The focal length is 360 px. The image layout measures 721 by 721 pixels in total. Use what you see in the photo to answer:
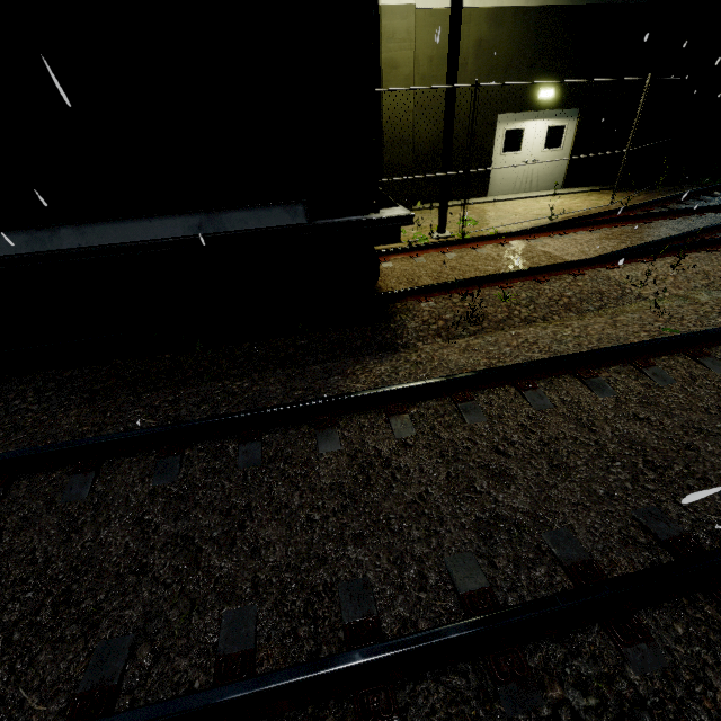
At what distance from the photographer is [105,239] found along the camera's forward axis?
409cm

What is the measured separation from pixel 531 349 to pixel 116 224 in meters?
5.13

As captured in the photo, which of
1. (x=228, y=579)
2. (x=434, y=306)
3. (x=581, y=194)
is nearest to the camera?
(x=228, y=579)

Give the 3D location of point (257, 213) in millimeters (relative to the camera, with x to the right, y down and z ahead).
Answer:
(-1241, -1770, 4340)

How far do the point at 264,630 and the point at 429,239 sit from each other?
8.89 m

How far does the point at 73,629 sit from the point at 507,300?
5.89 m

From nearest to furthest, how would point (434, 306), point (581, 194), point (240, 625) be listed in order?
point (240, 625) < point (434, 306) < point (581, 194)

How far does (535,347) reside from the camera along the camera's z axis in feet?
14.9

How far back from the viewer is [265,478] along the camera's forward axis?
308cm

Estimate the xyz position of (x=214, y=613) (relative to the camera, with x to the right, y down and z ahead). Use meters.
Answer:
(-0.90, 1.57, 2.23)

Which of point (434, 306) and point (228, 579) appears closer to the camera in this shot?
point (228, 579)

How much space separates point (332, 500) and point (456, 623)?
4.00 feet

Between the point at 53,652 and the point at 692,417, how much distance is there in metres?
5.20

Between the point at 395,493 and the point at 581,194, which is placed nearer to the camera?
the point at 395,493

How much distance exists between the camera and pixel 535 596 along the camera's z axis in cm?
220

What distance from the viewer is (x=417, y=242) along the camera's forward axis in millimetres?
9102

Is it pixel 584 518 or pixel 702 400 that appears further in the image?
pixel 702 400

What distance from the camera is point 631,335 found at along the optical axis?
4.64 m

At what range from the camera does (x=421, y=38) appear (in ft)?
33.4

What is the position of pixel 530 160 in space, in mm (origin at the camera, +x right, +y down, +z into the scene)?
(5960, -7029, 12672)

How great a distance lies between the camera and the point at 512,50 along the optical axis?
35.3ft

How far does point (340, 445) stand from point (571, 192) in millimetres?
14191

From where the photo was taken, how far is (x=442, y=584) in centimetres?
229
